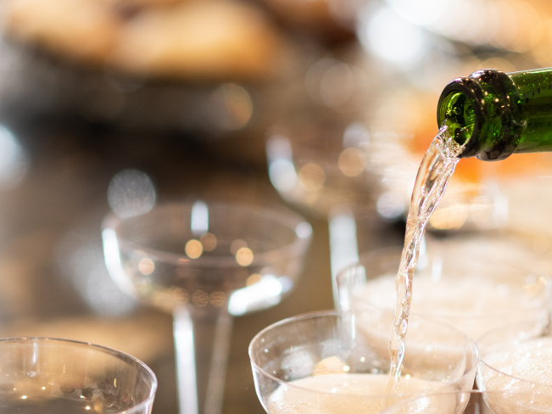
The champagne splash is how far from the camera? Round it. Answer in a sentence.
It's roughly 50 cm from the lens.

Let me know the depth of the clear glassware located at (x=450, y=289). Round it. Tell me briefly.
About 57 cm from the camera.

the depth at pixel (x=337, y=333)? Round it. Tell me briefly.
Approximately 51 cm.

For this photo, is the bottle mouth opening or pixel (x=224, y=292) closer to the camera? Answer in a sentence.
The bottle mouth opening is closer to the camera.

